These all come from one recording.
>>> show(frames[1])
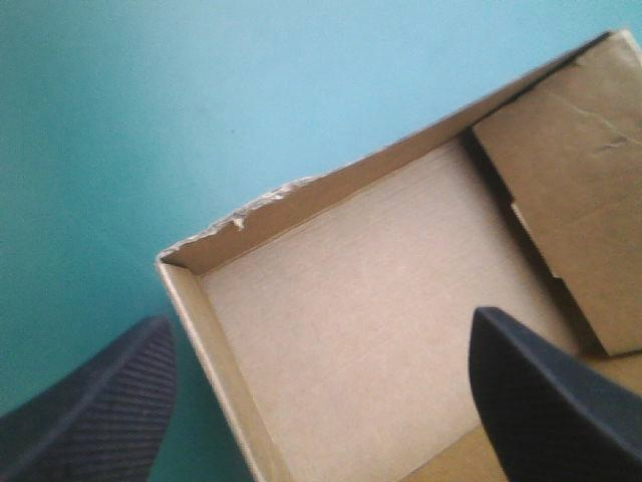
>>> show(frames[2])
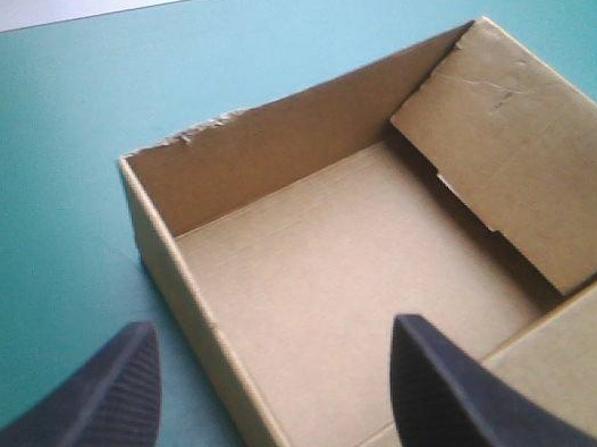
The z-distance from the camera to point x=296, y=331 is 0.349 metres.
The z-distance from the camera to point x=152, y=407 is 0.113 metres.
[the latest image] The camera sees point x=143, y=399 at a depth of 0.106 metres.
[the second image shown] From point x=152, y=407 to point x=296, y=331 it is 0.240 metres.
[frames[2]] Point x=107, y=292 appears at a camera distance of 0.352 metres.
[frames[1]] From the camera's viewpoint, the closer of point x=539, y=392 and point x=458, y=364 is point x=539, y=392.
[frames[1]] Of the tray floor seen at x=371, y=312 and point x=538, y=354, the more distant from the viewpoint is the tray floor seen at x=371, y=312.
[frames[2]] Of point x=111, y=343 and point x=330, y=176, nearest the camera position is point x=111, y=343.
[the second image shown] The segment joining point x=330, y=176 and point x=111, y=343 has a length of 0.329 metres.
